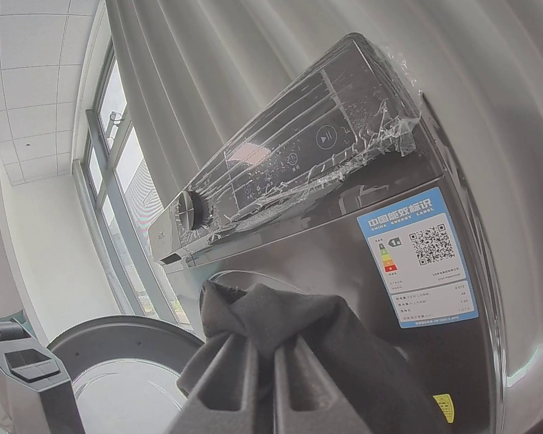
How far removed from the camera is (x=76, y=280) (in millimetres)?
2790

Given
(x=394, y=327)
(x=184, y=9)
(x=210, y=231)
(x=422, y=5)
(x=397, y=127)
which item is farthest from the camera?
(x=184, y=9)

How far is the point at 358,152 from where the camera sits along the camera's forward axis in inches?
6.11

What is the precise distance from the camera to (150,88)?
103.1 centimetres

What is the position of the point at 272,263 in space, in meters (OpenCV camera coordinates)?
(0.002, 0.052, 0.266)

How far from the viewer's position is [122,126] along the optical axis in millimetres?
1956

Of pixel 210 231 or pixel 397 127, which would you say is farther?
pixel 210 231

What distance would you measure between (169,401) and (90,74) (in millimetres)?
2998

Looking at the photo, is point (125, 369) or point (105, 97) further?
point (105, 97)

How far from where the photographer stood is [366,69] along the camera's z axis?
0.454 ft

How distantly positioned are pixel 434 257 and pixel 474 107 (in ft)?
1.626

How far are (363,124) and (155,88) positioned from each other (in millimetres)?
1228

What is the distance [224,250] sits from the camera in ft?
1.051

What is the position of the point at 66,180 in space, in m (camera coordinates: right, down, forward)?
(-3.315, -0.521, 3.051)

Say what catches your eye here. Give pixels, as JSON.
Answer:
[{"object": "cloth", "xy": [337, 356]}]

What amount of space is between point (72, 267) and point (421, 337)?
159.38 inches

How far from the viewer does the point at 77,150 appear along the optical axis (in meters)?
2.901

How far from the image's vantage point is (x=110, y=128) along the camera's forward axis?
2.043 metres
